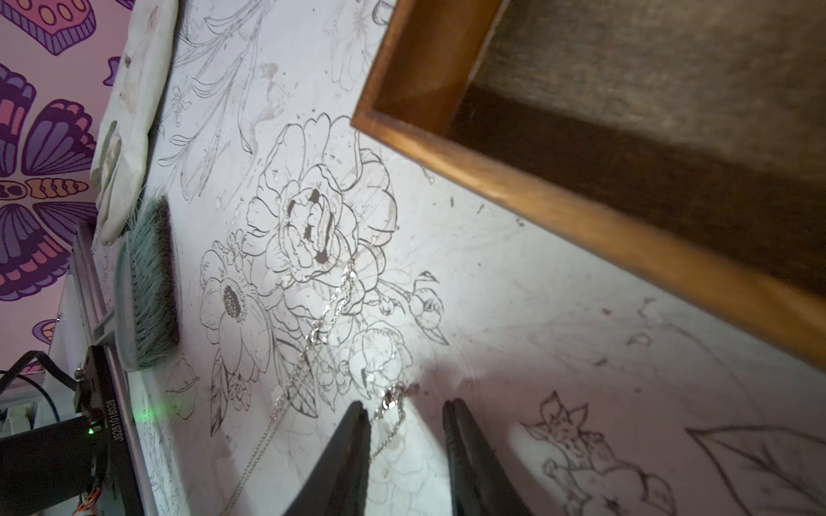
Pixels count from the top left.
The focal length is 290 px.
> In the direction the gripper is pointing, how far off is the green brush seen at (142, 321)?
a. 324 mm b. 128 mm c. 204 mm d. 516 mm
b
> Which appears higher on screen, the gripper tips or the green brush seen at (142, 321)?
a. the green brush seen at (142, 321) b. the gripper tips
a
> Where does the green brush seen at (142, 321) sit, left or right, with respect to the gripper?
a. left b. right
a
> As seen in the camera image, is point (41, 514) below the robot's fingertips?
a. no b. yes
b
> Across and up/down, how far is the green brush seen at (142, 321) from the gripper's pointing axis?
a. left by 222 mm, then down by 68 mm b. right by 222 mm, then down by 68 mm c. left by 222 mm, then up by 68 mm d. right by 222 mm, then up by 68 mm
a
